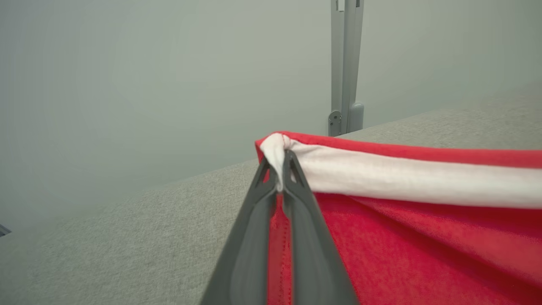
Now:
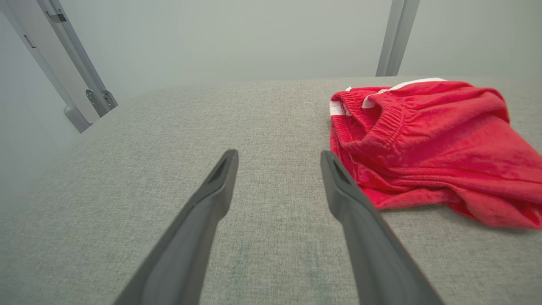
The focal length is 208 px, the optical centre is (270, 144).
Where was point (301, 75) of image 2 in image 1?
[244, 131]
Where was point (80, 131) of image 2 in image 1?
out of view
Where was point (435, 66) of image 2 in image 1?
[395, 90]
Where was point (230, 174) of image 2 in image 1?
moved
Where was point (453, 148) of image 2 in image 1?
out of view
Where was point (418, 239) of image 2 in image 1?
out of view
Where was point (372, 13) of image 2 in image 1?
[313, 45]
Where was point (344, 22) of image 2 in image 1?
[281, 62]
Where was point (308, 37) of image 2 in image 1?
[241, 86]
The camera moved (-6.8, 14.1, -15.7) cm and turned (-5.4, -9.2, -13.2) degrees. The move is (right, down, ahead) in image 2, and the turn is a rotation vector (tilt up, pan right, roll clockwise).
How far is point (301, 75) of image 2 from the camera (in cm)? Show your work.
Same point in image 1: (244, 131)
Lens distortion: small
Corrected for the turn = (244, 131) rotated by (5.4, 9.2, 13.2) degrees = (283, 110)
Parallax in y = 110 − 75 = 35 px
Pixels from centre = 110 − 144 = -34 px
Depth = (focal length × move down − pixels from centre × move ahead) ÷ parallax = (208 × 14.1 − (-34) × (-15.7)) ÷ 35 = (2932.8 − 533.8) ÷ 35 = 2399 ÷ 35 = 68.5 cm
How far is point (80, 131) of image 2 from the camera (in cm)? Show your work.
Same point in image 1: out of view, so can't triangulate
Depth ≈ 67.4 cm
